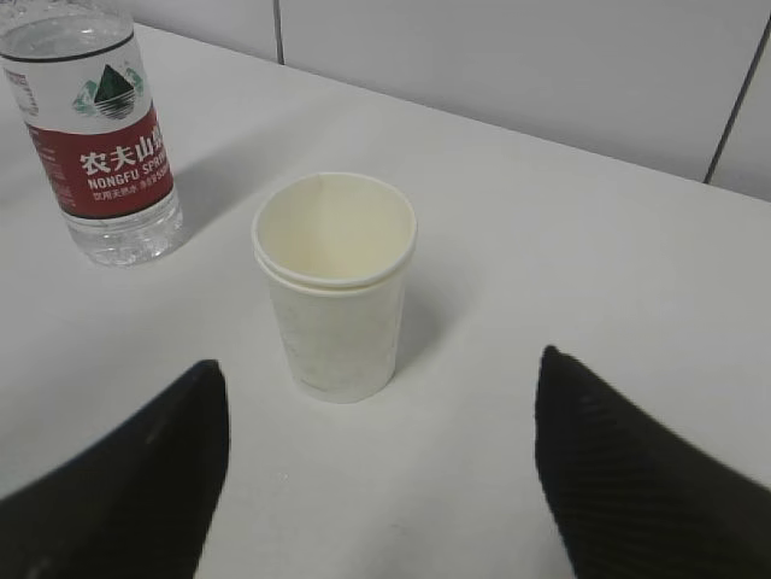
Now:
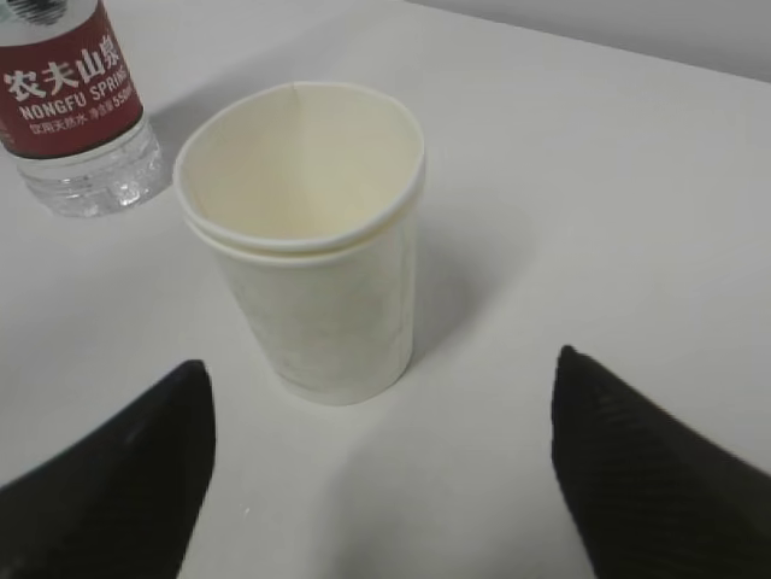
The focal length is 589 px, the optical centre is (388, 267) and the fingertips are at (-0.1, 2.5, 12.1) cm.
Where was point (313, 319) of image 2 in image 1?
[340, 334]
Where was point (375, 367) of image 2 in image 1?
[374, 372]
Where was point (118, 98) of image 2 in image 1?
[160, 172]
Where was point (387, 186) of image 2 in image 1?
[384, 245]
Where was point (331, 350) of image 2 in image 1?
[347, 358]
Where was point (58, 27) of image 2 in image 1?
[126, 120]
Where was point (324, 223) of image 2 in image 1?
[344, 269]
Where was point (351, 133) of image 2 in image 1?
[360, 207]
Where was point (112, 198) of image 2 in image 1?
[145, 251]
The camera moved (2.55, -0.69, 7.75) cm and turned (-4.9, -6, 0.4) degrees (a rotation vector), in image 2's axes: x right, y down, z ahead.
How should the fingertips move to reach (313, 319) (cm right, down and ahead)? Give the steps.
Same point in image 1: (340, 334)
Lens distortion: small
With the camera's turn undone = (340, 334) rotated by (4.9, 6, -0.4) degrees = (402, 283)
Shift in x = 402 − 313 = 89 px
Pixels from centre = 402 − 388 = 14 px
Depth = (focal length × move right − pixels from centre × move ahead) ÷ shift = (589 × 2.55 − 14 × 7.75) ÷ 89 = (1501.95 − 108.5) ÷ 89 = 1393.45 ÷ 89 = 15.7 cm
Right of the camera = (x − centre x) × depth ÷ focal length = (313 − 388) × 15.7 ÷ 589 = -2.0 cm
Down from the camera = (y − centre y) × depth ÷ focal length = (319 − 267) × 15.7 ÷ 589 = 1.4 cm
From the fingertips = (right, down, depth) − fingertips = (-2.0, 1.4, 15.7) − (-0.1, 2.5, 12.1) = (-1.9, -1.1, 3.6) cm
Would closing now pinch that exact spot? no
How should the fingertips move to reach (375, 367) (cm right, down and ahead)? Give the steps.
Same point in image 1: (374, 372)
Lens distortion: small
With the camera's turn undone = (374, 372) rotated by (4.9, 6, -0.4) degrees = (436, 321)
Shift in x = 436 − 375 = 61 px
Pixels from centre = 436 − 388 = 48 px
Depth = (focal length × move right − pixels from centre × move ahead) ÷ shift = (589 × 2.55 − 48 × 7.75) ÷ 61 = (1501.95 − 372) ÷ 61 = 1129.95 ÷ 61 = 18.5 cm
Right of the camera = (x − centre x) × depth ÷ focal length = (375 − 388) × 18.5 ÷ 589 = -0.4 cm
Down from the camera = (y − centre y) × depth ÷ focal length = (367 − 267) × 18.5 ÷ 589 = 3.1 cm
From the fingertips = (right, down, depth) − fingertips = (-0.4, 3.1, 18.5) − (-0.1, 2.5, 12.1) = (-0.3, 0.6, 6.4) cm
Would closing now pinch that exact spot? no
